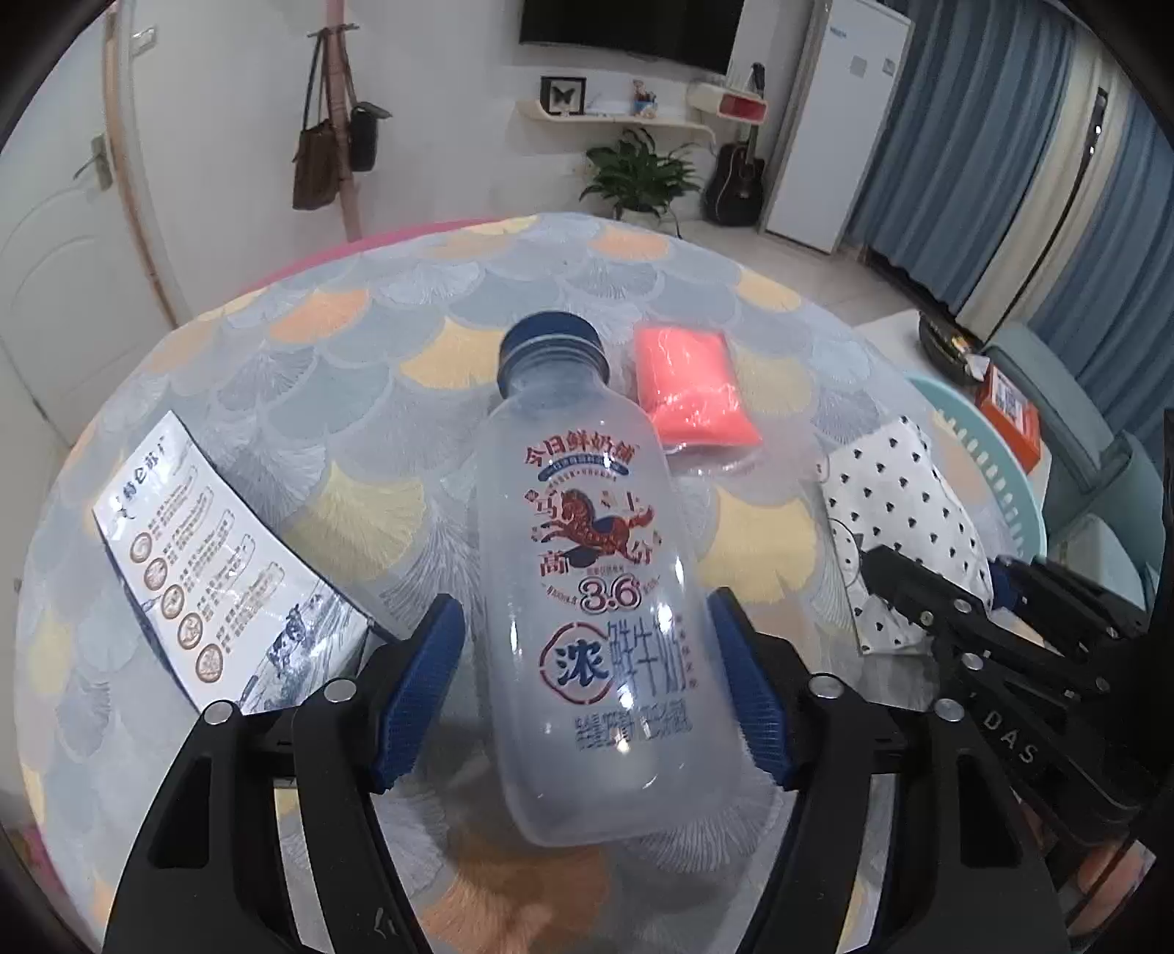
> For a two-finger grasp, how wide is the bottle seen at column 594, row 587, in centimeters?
Around 5.2 cm, I'd say.
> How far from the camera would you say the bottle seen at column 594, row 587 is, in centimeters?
I'd estimate 9.6 cm.
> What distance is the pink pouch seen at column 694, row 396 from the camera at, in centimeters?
Looks like 16.9 cm.
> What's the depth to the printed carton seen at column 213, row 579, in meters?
About 0.087 m.
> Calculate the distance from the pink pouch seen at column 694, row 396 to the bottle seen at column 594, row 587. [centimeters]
Roughly 10.0 cm.
